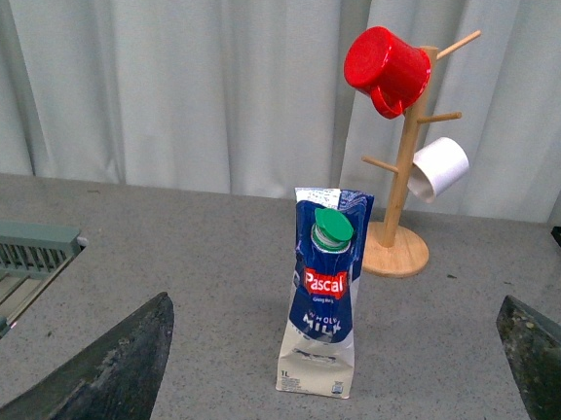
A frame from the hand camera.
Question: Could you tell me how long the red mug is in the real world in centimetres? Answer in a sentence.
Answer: I make the red mug about 9.3 cm.

